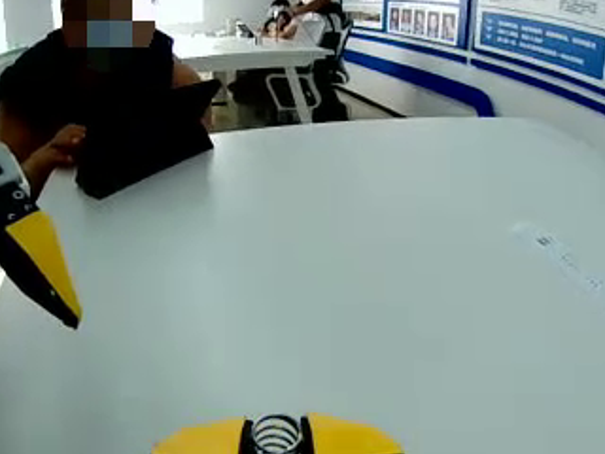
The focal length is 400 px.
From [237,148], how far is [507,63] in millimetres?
2344

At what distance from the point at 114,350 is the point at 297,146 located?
467 mm

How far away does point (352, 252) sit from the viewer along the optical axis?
394mm

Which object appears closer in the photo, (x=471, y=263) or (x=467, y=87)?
(x=471, y=263)

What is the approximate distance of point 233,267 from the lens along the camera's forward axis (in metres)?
0.366

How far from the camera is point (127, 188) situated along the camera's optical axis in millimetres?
509

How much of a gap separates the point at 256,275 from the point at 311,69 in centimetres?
218.7

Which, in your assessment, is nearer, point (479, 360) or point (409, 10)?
point (479, 360)

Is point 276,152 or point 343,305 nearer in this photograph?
point 343,305

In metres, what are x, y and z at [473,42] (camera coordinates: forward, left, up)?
(2.443, -1.232, 1.305)

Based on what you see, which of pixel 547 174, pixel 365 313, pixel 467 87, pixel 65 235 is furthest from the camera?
pixel 467 87

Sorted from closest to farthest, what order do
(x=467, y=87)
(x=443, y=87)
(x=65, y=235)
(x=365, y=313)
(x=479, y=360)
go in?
(x=479, y=360), (x=365, y=313), (x=65, y=235), (x=467, y=87), (x=443, y=87)

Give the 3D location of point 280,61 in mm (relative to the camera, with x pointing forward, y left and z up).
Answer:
(2010, 109, 886)

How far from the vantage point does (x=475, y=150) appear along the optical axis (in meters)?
0.687

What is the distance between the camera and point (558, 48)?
1.806 meters

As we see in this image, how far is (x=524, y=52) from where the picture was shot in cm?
205.3

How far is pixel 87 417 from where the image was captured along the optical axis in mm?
214

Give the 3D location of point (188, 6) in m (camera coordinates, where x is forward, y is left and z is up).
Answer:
(3.780, 1.224, 2.429)

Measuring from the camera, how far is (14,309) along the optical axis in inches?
11.46

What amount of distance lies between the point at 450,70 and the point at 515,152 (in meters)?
2.411

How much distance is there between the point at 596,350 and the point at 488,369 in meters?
0.121

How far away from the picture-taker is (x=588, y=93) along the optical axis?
5.596 ft

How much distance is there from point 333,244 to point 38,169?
1.720 ft
